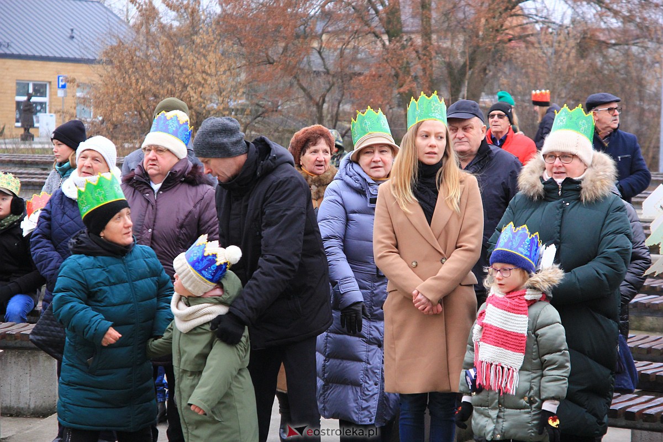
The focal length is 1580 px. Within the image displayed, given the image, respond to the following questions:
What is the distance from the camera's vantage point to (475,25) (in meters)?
38.9

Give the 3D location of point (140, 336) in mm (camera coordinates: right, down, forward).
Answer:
(-960, 580, 7922)

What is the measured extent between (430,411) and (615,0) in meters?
32.8

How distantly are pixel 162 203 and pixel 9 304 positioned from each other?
3.23 metres

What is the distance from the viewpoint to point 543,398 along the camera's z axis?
22.8 feet

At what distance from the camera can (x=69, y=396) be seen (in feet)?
25.4

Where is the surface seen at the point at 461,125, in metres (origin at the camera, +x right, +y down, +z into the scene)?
(0.77, -0.57, 9.44)

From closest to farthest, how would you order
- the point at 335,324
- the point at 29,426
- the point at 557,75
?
the point at 335,324
the point at 29,426
the point at 557,75

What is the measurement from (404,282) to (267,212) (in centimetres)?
84

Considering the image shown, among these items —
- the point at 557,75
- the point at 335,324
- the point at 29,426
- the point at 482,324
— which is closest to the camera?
the point at 482,324

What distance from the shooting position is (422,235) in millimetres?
7891

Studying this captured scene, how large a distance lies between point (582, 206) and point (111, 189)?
235 centimetres

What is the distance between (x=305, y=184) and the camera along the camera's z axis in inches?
301

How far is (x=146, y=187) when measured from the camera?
945 centimetres

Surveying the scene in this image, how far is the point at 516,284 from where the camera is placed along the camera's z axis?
7.33 m

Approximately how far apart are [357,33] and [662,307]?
29.0 metres

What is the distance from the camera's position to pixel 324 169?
34.4 ft

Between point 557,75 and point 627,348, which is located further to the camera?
point 557,75

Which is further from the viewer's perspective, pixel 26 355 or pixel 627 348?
pixel 26 355

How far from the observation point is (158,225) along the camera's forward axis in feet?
30.4

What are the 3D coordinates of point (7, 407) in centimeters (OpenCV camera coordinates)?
(-228, 131, 1110)

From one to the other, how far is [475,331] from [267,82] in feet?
106

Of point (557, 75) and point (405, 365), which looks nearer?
point (405, 365)
